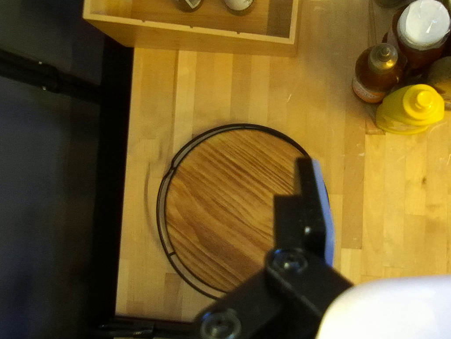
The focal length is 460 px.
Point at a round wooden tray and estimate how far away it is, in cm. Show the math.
Pixel: (232, 169)
Edges: (188, 283), (253, 124)
Apparent size = sqrt((253 - 188)**2 + (283 - 124)**2) = 172 px
Real size ~ 24.2 cm
Distance from the camera = focal length * real size / apparent size = 460 * 24.2 / 172 = 64.7 cm
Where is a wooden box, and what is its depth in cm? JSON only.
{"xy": [167, 31], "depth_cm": 61.5}
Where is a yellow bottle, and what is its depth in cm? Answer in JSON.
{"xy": [411, 108], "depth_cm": 51.7}
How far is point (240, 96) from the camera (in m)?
0.69
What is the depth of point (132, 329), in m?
0.65
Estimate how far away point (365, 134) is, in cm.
65.6
